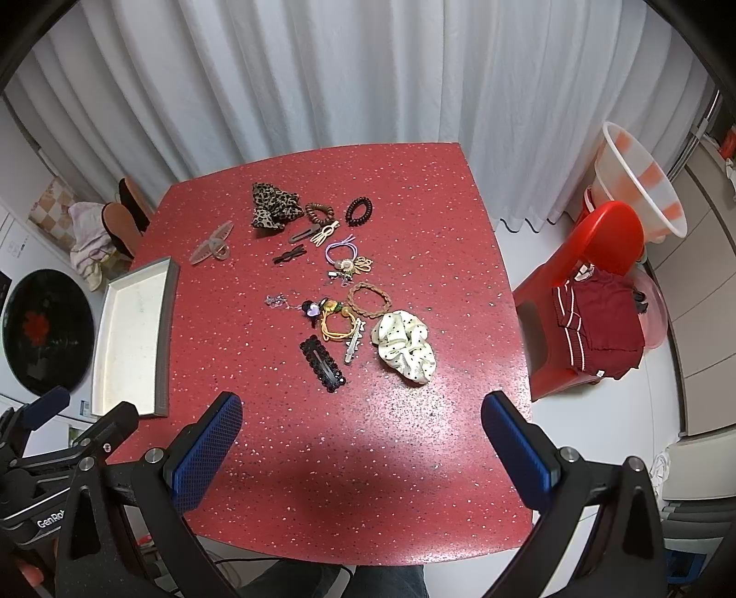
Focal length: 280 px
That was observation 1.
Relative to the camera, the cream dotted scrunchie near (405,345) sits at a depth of 31.1 cm.
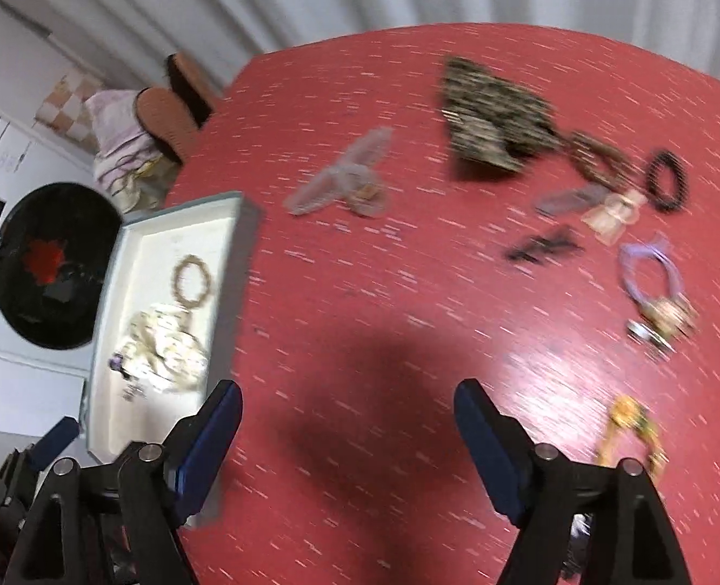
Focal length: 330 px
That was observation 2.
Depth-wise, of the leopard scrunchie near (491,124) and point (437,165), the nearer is the leopard scrunchie near (491,124).
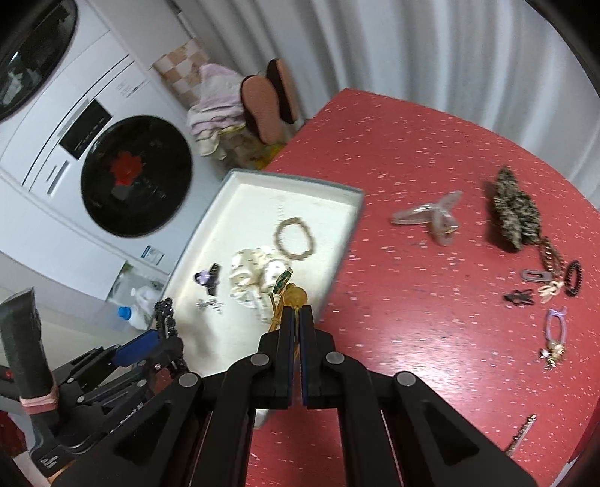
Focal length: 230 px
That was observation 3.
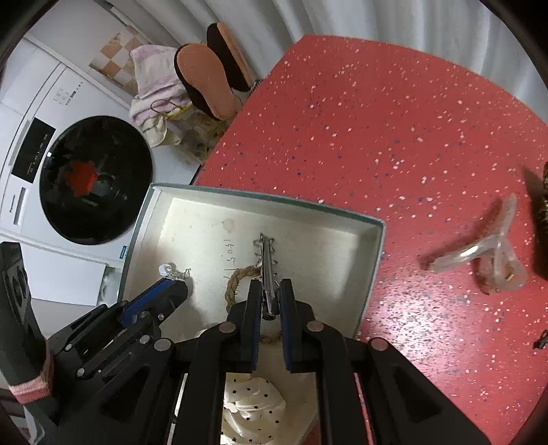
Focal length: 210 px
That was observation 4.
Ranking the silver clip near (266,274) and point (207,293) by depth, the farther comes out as point (207,293).
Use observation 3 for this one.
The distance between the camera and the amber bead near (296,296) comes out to 12.8 cm.
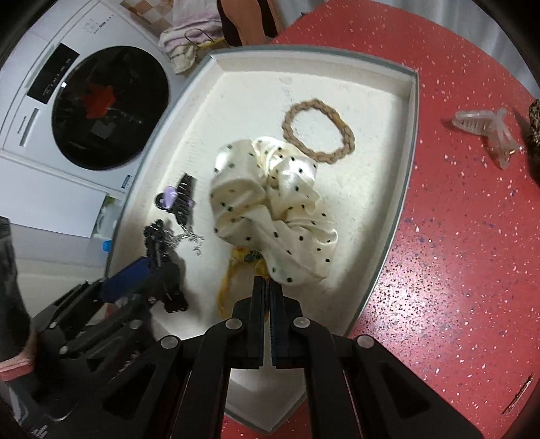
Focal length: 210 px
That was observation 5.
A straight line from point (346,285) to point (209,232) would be 10.8 cm long.
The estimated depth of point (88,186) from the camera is 59.6 cm.
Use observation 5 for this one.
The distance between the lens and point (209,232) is 16.0 cm.
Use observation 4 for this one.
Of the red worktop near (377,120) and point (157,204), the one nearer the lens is the red worktop near (377,120).
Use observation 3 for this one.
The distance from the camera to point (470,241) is 22.0 cm.
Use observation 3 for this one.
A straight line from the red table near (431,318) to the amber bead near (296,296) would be 17.0 cm long.
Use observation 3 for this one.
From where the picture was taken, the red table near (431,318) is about 20.7 cm away.
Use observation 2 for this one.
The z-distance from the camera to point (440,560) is 15.9 cm.
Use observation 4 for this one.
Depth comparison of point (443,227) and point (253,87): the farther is point (253,87).
